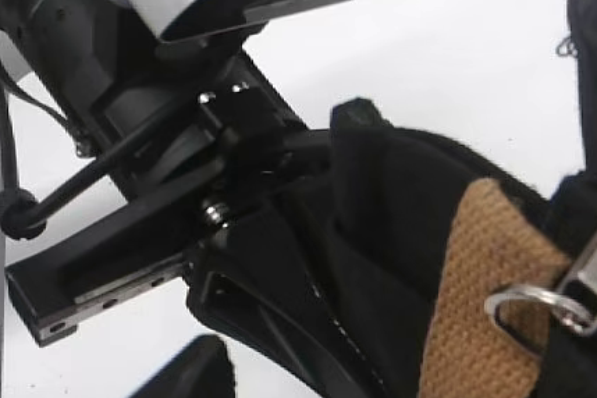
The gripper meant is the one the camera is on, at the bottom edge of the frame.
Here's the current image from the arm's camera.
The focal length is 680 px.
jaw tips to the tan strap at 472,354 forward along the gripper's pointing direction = 3.0 cm.
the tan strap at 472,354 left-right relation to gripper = Right.
